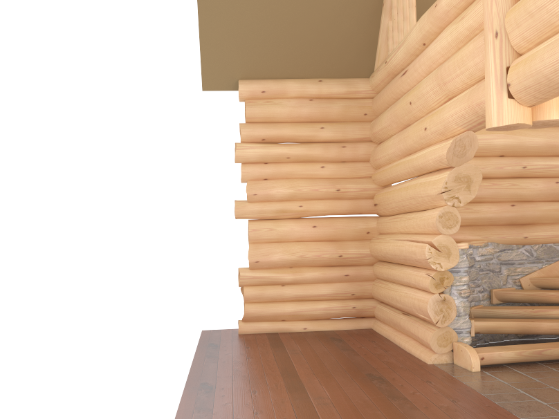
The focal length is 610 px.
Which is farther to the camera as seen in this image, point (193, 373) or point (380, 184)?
point (380, 184)

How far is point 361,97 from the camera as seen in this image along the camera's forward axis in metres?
10.8

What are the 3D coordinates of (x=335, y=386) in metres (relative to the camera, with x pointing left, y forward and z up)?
(-0.61, 6.67, -1.94)

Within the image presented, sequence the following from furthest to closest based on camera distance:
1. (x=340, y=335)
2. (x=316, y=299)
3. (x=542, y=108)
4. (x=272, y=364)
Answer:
(x=316, y=299)
(x=340, y=335)
(x=272, y=364)
(x=542, y=108)

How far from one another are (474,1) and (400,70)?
9.00 ft

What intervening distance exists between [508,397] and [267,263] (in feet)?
17.2

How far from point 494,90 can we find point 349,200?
5386 mm

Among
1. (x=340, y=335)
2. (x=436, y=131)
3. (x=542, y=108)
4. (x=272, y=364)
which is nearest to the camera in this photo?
(x=542, y=108)

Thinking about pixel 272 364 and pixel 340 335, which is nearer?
pixel 272 364

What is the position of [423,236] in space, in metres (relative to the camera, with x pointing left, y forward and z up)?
(-1.91, 8.09, -0.36)

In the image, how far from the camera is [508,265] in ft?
29.9

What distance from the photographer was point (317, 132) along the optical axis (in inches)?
418

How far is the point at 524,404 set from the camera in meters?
5.69

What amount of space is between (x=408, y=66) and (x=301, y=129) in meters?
2.55

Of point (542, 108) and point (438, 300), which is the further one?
point (438, 300)

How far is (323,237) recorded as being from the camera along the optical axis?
1070 centimetres

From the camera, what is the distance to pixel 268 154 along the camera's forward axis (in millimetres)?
10535

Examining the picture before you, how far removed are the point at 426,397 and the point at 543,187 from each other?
14.5ft

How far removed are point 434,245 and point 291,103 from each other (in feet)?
13.6

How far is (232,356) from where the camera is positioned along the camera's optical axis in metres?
8.57

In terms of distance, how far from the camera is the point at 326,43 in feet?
34.1

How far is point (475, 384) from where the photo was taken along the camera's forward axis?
6.51 metres

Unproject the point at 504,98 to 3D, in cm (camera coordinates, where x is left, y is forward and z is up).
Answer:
(-200, 544, 99)
